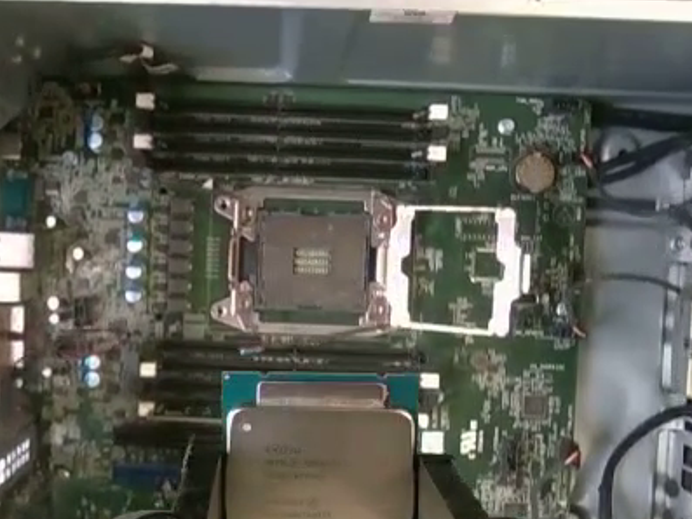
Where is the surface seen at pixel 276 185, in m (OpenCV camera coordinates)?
(-0.037, -0.039, 0.360)

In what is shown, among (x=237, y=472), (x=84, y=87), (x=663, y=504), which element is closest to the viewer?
(x=237, y=472)

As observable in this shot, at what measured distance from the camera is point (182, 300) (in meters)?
0.352

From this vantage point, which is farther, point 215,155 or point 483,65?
point 215,155

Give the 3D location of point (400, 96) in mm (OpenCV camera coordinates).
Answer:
(27, -85, 368)

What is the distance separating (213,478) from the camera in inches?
5.42

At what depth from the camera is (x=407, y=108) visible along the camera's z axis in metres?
0.366

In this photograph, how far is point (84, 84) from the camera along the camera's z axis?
1.141 ft

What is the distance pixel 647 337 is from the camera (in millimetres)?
403

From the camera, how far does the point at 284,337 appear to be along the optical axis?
36.3 centimetres

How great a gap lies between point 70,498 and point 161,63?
0.766ft

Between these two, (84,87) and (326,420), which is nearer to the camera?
(326,420)

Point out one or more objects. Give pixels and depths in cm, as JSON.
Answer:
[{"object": "cpu", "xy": [321, 492], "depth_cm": 15.8}]

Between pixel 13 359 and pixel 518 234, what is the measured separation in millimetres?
262

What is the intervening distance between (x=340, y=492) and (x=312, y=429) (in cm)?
1.6

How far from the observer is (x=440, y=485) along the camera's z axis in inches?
5.59

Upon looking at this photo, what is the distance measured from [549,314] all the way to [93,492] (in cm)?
26.2

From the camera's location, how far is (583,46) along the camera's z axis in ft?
0.968
